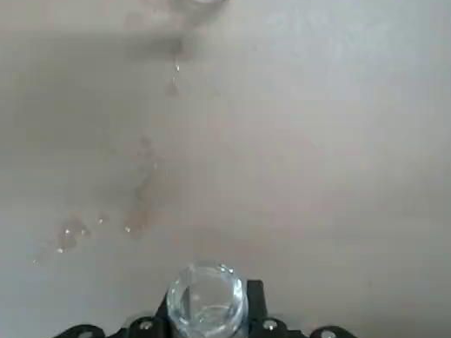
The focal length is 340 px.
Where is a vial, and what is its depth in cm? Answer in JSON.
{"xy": [206, 296], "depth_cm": 12.9}
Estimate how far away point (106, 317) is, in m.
0.28
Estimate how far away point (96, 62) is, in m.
0.32
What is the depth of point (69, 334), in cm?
10.2
